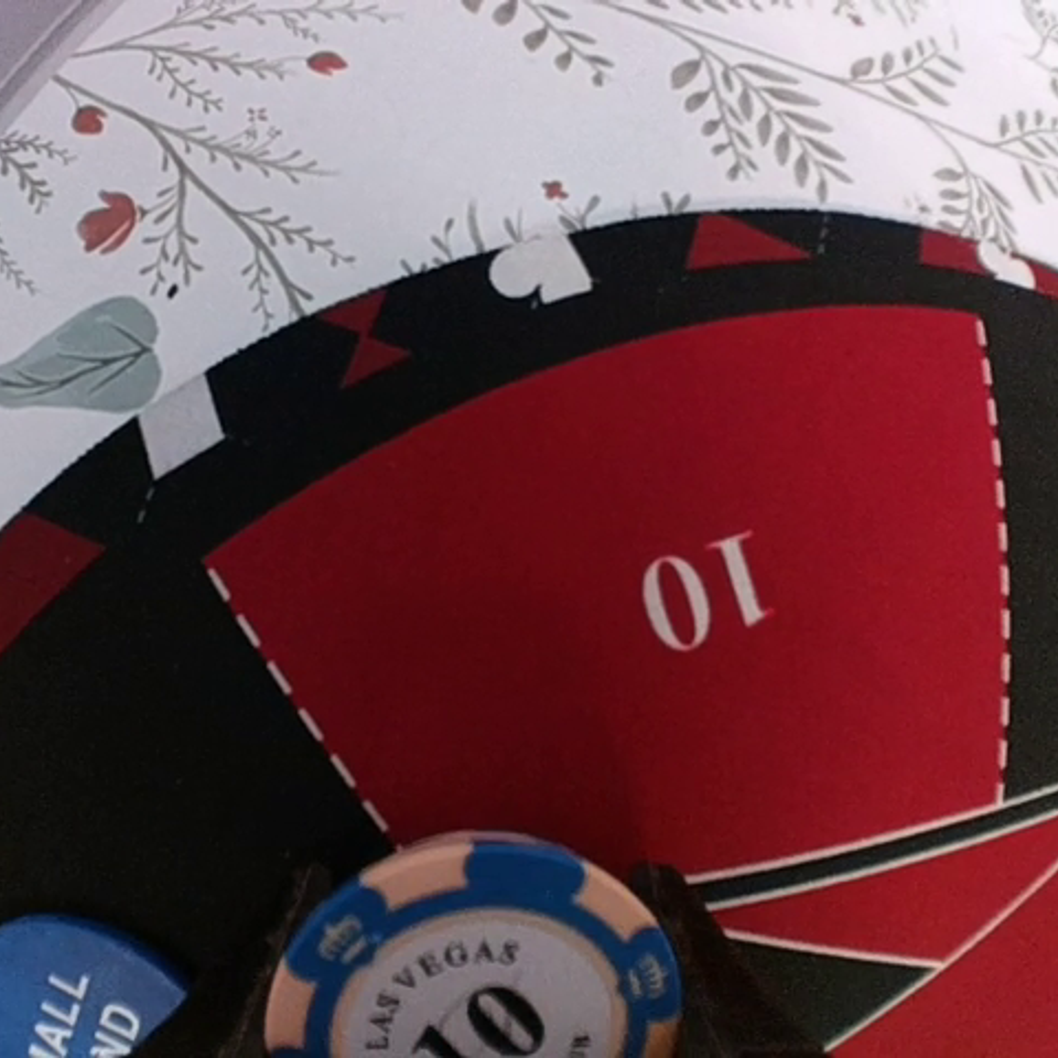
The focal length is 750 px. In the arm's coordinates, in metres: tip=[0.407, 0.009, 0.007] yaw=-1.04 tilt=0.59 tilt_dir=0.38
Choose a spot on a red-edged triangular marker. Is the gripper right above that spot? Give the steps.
Red-edged triangular marker: at (38, 556)
Going straight down, the gripper lands at: (478, 899)
Error right in the image: about -0.064 m
Error up in the image: about 0.047 m
Image right, in the arm's axes = (cos(yaw), sin(yaw)) = (cos(-1.04), sin(-1.04)) = (0.506, -0.862)
Image up, in the arm's axes = (-sin(yaw), cos(yaw)) = (0.862, 0.506)
Move = error right * image right + error up * image up = -0.064 * (0.506, -0.862) + 0.047 * (0.862, 0.506) = (0.008, 0.079) m
Goal = tip + move = (0.407, 0.009) + (0.008, 0.079) = (0.415, 0.088) m
Length of the move = sqrt(0.008^2 + 0.079^2) = 0.079 m
Lined up (within 0.02 m)? 0.079 >= 0.02, so no
